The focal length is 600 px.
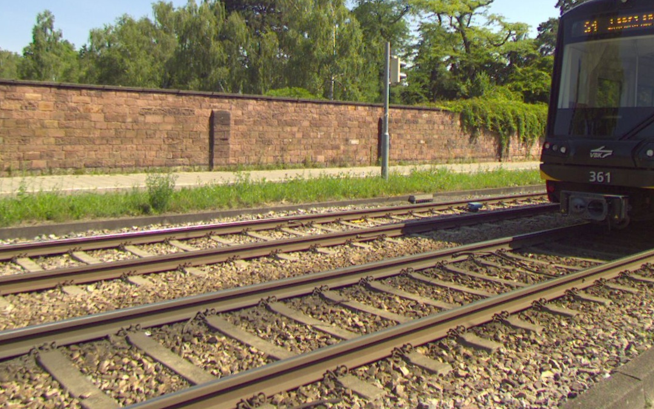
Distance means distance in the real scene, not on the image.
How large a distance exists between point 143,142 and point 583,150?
1065 cm

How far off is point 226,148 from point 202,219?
24.1 feet

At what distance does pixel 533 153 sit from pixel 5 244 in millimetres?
6700

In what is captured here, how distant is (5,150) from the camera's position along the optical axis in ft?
41.3

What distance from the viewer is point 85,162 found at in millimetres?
13857

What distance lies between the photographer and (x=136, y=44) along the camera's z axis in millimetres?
60762

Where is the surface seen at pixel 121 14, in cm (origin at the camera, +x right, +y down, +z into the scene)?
(-2176, -1924, 6078)

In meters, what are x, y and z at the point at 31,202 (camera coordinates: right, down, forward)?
(-4.05, -0.02, 8.04)

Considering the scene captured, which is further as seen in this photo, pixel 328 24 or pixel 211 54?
pixel 211 54

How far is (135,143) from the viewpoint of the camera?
14.7m

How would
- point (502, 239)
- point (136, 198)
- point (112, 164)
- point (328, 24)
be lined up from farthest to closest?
point (328, 24) → point (112, 164) → point (136, 198) → point (502, 239)

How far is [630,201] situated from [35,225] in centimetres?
776

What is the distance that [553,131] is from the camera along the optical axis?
800 cm

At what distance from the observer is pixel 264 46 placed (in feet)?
144

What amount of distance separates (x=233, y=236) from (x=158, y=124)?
757 cm

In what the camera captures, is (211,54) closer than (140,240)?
No

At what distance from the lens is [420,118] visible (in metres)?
22.5

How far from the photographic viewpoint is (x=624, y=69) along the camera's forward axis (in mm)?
11421

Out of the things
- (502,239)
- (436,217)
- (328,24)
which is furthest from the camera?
(328,24)

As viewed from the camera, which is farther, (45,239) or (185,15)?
(185,15)

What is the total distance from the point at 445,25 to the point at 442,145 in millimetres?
28114

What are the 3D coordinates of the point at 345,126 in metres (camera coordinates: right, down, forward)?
(0.61, -2.48, 19.75)

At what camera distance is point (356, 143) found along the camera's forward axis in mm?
20153
